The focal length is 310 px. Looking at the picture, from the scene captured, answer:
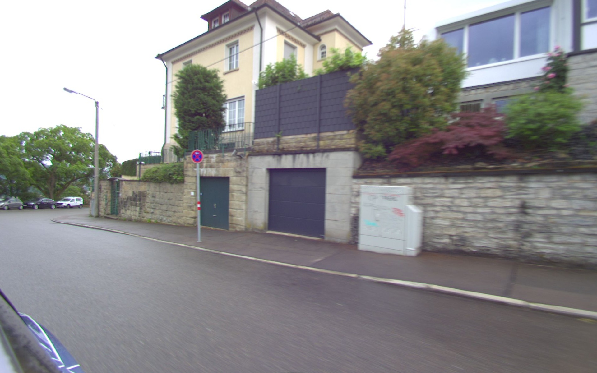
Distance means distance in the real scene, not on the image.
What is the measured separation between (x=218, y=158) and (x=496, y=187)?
971cm

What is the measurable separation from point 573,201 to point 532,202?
2.06 feet

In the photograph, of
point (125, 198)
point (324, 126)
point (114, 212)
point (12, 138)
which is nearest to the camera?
point (324, 126)

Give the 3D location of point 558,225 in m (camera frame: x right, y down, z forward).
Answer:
(5.15, 0.77, 6.03)

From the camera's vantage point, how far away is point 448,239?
729 cm

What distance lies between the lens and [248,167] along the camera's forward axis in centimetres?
1165

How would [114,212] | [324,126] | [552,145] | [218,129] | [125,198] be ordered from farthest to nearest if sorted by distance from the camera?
[114,212]
[125,198]
[218,129]
[324,126]
[552,145]

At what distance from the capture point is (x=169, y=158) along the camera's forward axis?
80.3ft

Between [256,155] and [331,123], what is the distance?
315 cm

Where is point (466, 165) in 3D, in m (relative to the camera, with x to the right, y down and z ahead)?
(3.99, -0.45, 7.19)

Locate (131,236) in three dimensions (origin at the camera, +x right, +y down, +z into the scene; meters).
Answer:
(-6.23, 1.89, 11.90)

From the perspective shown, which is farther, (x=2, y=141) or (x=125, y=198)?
(x=2, y=141)

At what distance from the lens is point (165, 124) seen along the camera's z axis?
2512 cm

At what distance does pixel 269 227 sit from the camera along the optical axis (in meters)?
11.2

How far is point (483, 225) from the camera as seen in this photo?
268 inches

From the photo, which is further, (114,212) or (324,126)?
(114,212)

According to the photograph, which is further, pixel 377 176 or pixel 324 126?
pixel 324 126

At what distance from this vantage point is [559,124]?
252 inches

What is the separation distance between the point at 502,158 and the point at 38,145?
59017 millimetres

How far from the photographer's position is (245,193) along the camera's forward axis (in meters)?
11.7

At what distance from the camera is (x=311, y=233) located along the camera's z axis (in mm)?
10070

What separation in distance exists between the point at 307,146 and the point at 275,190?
195cm

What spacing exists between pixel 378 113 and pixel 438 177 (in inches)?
89.7
